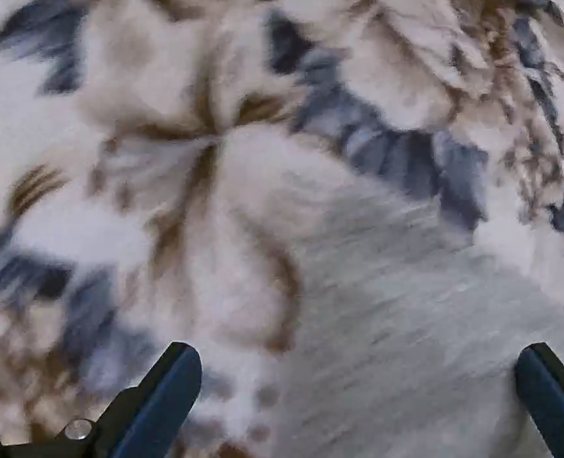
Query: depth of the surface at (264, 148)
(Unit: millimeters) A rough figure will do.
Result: Close to 165 mm.
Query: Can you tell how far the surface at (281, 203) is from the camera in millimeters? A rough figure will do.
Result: Roughly 166 mm from the viewpoint.
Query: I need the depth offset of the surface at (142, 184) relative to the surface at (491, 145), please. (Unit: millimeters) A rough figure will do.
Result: Estimated -47 mm.
